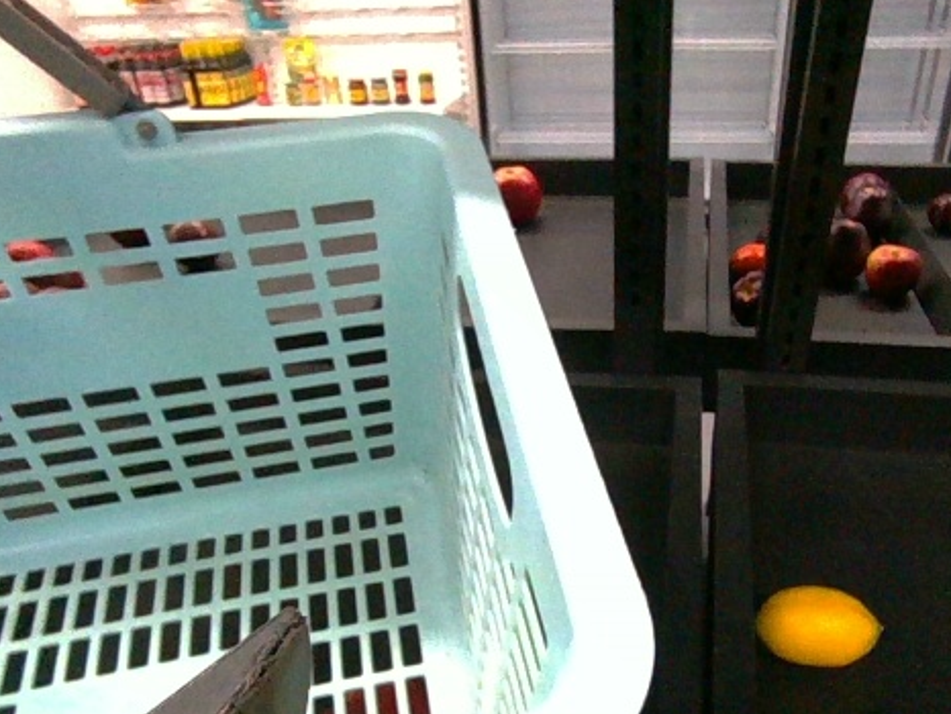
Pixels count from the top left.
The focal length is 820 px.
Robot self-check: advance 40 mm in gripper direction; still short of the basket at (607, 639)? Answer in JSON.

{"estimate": true}

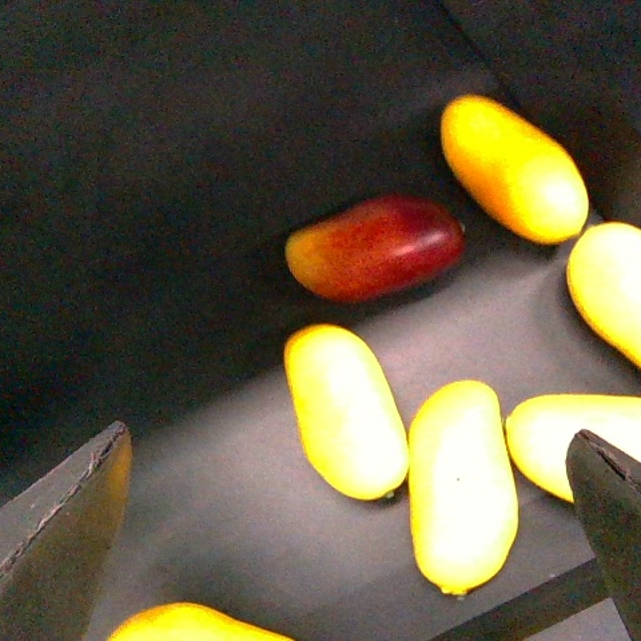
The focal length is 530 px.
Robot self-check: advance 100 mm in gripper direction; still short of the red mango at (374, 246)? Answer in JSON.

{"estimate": true}

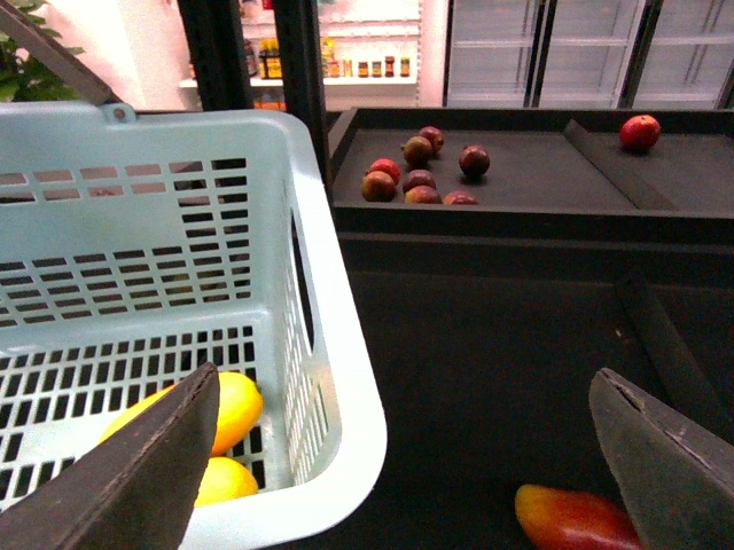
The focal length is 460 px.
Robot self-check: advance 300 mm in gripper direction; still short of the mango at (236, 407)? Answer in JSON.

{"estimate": false}

